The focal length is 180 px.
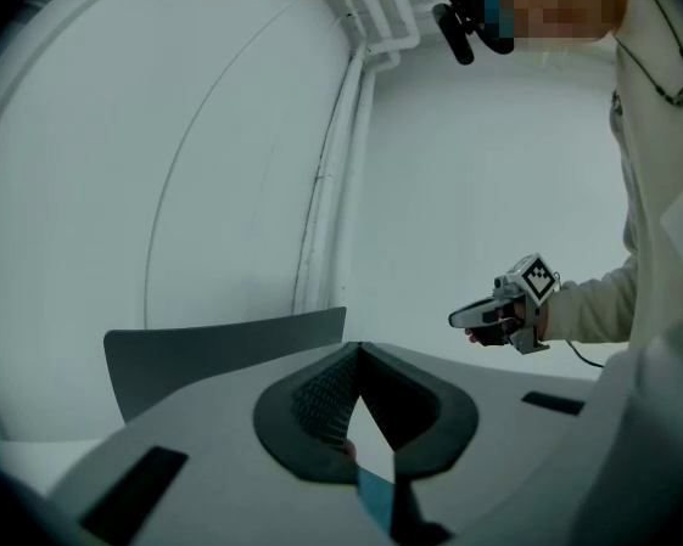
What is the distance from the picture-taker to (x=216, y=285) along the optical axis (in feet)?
1.583

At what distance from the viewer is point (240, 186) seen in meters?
0.494

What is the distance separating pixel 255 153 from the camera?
505 mm

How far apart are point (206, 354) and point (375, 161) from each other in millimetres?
1265

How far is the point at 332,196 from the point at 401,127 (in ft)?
2.790

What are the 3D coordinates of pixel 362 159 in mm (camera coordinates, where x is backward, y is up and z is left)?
(-946, 658, -112)

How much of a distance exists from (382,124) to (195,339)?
154.8 cm

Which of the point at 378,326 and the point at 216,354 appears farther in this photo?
the point at 378,326

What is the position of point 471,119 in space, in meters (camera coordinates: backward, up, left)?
(-0.799, 1.014, -0.851)

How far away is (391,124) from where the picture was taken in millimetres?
1042

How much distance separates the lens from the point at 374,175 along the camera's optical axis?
41.11 inches

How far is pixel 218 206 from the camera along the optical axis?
0.449m

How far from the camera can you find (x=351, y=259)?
3.344 feet

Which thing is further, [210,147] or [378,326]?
[378,326]

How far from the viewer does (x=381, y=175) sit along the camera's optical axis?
3.370ft

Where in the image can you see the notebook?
(376, 497)

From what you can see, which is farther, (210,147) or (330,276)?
(330,276)

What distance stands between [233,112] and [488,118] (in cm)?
145.6
